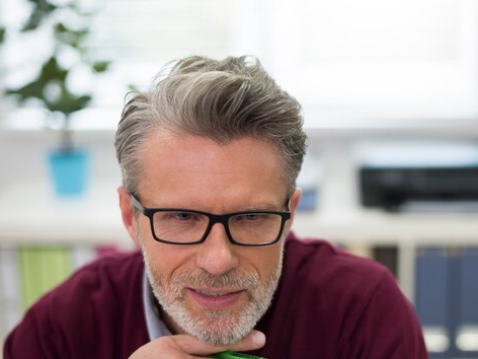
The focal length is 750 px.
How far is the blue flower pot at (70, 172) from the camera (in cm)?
249.2
